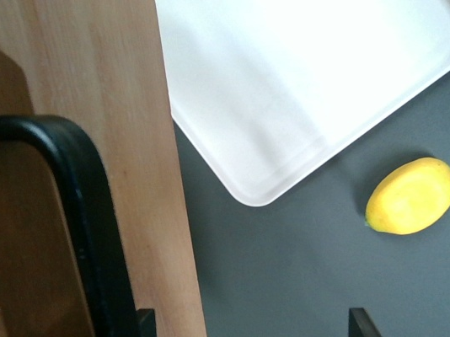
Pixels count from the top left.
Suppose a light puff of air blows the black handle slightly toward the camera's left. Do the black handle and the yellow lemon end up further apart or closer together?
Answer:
further apart
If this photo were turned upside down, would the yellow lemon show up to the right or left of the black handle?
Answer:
left
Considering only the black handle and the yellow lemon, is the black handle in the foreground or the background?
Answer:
the foreground
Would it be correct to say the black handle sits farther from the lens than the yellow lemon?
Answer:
no
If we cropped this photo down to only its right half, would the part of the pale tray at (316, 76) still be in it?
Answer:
yes
